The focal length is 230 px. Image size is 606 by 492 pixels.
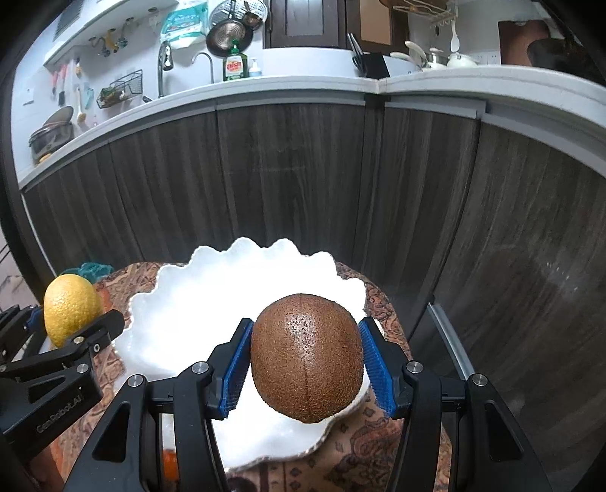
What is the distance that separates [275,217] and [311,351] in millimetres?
642

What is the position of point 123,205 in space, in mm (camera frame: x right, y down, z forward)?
(-635, -190, 611)

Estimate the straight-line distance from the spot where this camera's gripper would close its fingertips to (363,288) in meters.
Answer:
0.127

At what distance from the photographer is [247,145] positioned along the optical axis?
0.562m

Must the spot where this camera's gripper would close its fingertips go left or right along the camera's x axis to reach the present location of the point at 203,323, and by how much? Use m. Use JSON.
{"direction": "left", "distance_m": 0.136}

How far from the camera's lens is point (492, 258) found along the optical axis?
23.0 cm

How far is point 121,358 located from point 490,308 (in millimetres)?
441

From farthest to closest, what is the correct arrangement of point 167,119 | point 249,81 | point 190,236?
point 190,236, point 167,119, point 249,81

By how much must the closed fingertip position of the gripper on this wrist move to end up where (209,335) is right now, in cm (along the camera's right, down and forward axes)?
(-12.3, 5.8, 13.6)

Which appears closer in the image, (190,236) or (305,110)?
(305,110)

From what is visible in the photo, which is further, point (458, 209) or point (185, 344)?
point (458, 209)

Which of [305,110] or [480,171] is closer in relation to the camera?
[480,171]

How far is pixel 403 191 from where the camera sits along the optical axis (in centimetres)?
46.7

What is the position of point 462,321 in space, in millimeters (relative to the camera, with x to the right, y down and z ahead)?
(241, 94, 295)

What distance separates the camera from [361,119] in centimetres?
53.4

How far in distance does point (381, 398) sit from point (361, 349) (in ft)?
0.099

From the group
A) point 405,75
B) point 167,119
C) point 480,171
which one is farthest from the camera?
point 167,119

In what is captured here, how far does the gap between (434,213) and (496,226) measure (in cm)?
14.5

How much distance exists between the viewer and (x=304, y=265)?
30.2 cm

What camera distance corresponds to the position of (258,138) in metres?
0.552

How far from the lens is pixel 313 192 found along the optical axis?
65.9cm

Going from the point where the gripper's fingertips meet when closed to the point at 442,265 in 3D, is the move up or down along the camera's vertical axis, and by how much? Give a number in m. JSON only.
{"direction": "up", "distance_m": 0.028}

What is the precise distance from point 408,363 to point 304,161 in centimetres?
61.3

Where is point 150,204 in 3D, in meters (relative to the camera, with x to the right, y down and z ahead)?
(-0.509, -0.182, 0.627)

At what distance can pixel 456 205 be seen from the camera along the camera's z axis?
292 millimetres

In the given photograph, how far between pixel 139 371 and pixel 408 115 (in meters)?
0.602

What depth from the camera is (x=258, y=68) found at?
2.536 feet
